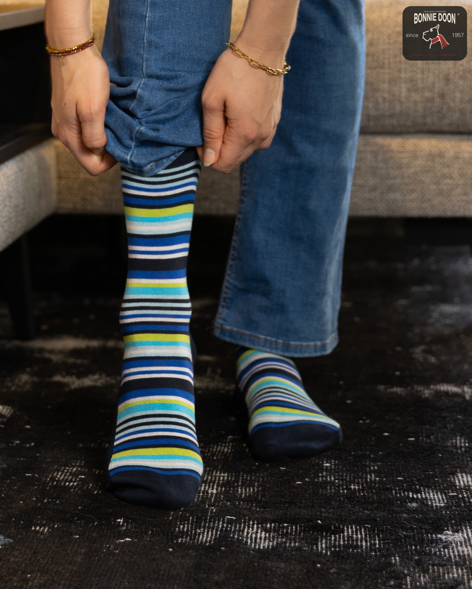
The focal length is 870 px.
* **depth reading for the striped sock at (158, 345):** 100.4 centimeters.
